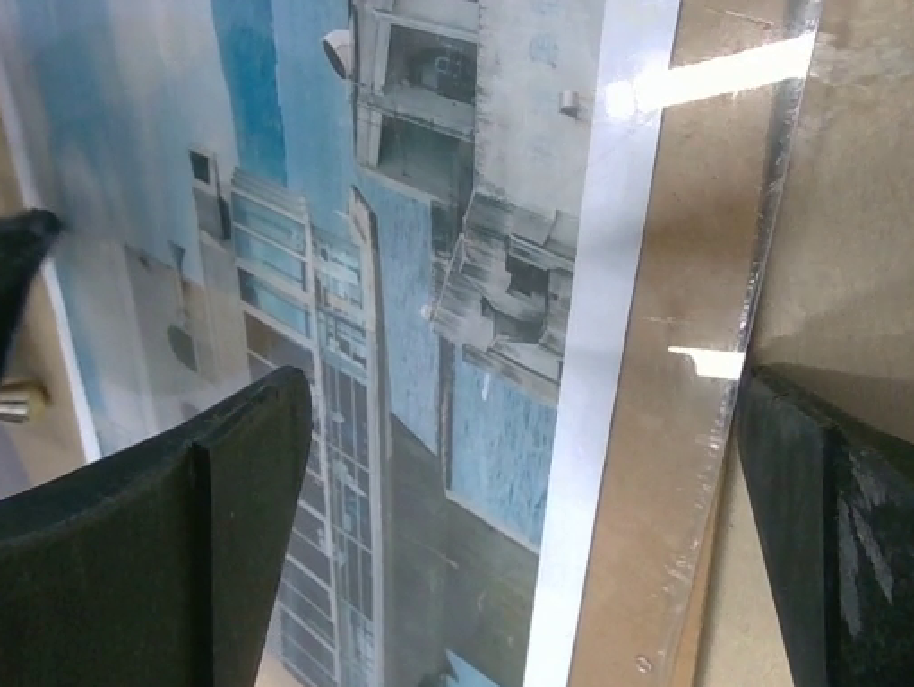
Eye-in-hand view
> How far would my fingertips travel in a straight line to get to the board at (681, 307)?
around 3.4 centimeters
